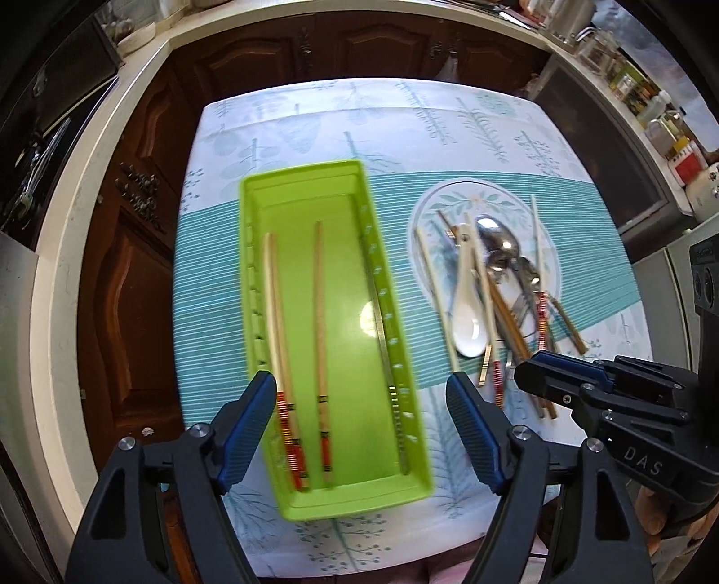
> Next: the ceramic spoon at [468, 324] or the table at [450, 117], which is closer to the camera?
The ceramic spoon
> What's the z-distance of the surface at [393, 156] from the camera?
Roughly 0.298 meters
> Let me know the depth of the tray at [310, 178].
Roughly 0.242 meters
